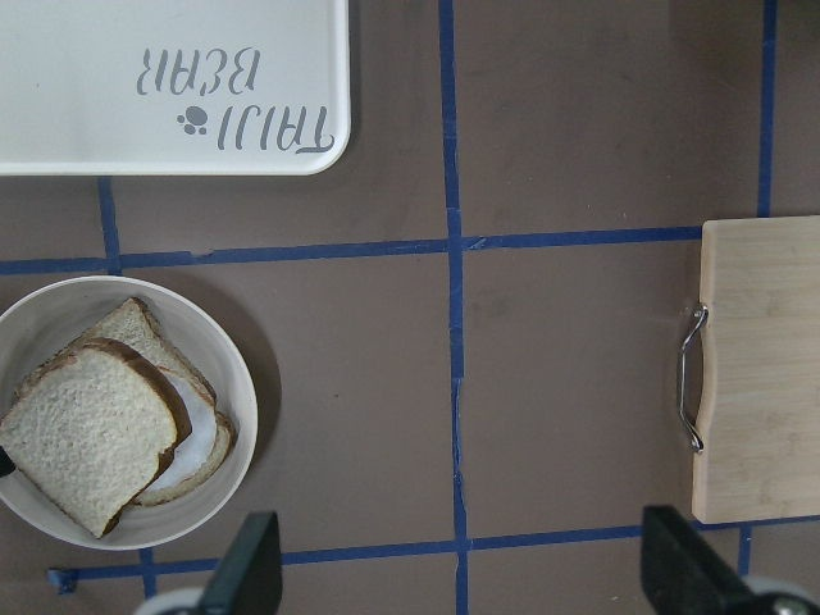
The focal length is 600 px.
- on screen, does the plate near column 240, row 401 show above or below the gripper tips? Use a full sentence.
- The plate near column 240, row 401 appears above the gripper tips in the image.
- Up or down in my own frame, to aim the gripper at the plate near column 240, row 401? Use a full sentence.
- To aim directly at the plate near column 240, row 401, the end effector must shift, in its own frame, down.
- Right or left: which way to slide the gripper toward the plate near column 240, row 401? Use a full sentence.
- Relative to my fingers, the plate near column 240, row 401 is on my left.
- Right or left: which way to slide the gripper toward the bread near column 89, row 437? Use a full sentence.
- Relative to my fingers, the bread near column 89, row 437 is on my left.
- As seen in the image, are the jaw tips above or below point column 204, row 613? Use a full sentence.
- The jaw tips appear above point column 204, row 613 in the image.
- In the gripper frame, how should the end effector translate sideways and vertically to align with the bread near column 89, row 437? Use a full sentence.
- The in-plane displacement from the gripper axis to the bread near column 89, row 437 amounts to 243 millimetres left and 63 millimetres down.
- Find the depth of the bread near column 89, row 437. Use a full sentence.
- The camera sees the bread near column 89, row 437 at a depth of 423 millimetres.
